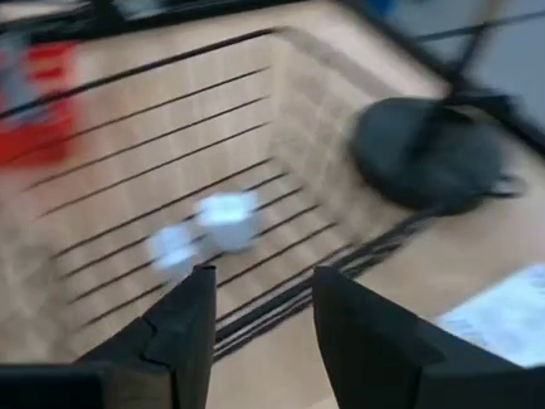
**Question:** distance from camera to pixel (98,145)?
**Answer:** Pixel (98,145) sits about 16.8 in away.

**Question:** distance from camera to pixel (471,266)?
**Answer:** Pixel (471,266) sits about 14.3 in away.

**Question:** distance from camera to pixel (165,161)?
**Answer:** Pixel (165,161) sits about 16.5 in away.

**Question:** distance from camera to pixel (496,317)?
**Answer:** Pixel (496,317) sits about 12.6 in away.

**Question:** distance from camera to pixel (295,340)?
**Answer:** Pixel (295,340) sits about 11.9 in away.

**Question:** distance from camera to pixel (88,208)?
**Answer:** Pixel (88,208) sits about 14.5 in away.

